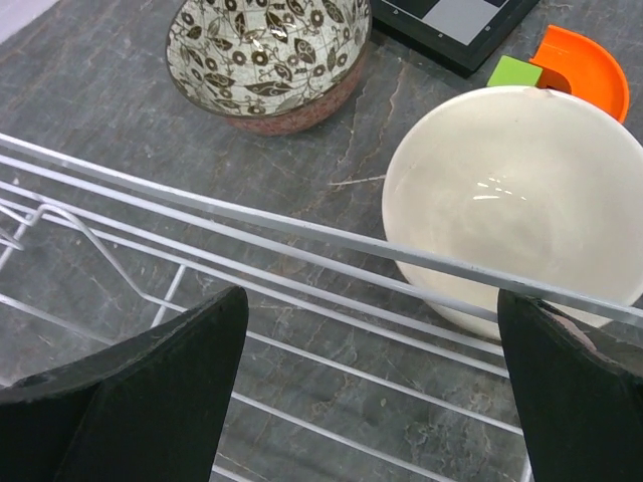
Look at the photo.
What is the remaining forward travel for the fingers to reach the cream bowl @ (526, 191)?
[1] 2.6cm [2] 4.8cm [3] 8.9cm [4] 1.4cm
[3]
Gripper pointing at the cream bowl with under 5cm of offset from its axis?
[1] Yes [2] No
[2]
